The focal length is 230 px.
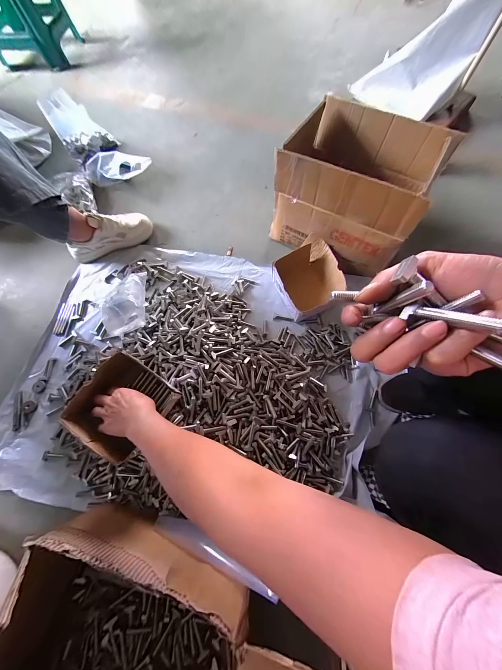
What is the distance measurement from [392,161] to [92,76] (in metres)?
1.64

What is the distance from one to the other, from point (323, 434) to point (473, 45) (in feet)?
4.47

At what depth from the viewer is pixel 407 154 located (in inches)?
22.63

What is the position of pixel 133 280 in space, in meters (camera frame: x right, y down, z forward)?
(-0.305, -0.143, 0.608)

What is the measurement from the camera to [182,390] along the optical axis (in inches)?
19.91

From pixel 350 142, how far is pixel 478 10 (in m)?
0.64

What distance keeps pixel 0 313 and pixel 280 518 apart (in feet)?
3.12

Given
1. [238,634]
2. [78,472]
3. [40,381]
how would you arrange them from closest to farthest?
[238,634] < [78,472] < [40,381]

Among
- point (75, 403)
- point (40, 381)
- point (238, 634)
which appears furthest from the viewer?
point (40, 381)

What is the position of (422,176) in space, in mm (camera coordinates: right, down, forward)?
(431, -400, 587)

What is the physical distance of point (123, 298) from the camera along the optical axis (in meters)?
0.53

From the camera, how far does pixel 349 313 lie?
0.17 meters

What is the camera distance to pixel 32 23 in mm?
1091

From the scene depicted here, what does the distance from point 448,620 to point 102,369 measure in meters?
0.48

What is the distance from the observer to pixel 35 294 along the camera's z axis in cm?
71.4

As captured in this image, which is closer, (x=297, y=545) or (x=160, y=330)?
(x=297, y=545)

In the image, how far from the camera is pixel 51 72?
3.985ft

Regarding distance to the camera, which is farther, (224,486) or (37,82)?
(37,82)

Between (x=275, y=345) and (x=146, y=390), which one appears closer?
(x=146, y=390)

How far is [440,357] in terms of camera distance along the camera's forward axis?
146 mm

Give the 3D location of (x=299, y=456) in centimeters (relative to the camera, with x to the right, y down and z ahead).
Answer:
(9.9, 24.4, 47.0)

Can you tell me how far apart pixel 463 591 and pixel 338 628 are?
0.07 metres

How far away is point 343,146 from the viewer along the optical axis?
64.9 centimetres
